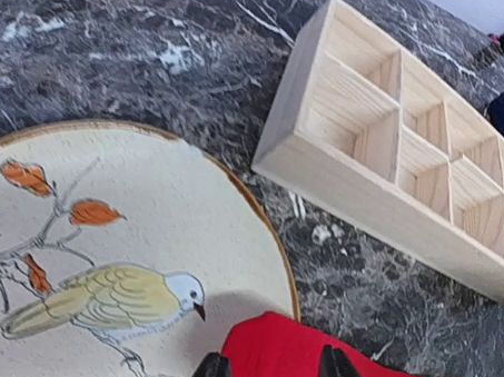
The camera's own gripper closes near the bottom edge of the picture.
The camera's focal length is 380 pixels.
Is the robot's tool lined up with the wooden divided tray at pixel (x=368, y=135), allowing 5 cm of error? No
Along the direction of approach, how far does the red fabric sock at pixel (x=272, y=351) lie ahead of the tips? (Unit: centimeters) ~6.5 cm
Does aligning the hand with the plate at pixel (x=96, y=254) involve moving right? No
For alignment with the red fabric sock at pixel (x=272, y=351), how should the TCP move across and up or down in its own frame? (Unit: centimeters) Right: 0.1 cm, then down: 7.9 cm
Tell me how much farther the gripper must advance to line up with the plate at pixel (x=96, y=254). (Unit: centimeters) ~7.8 cm
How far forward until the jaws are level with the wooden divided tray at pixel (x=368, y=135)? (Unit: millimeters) ~212 mm
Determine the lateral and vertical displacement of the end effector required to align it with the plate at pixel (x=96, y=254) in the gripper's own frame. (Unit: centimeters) Left: 8.6 cm, then down: 2.6 cm
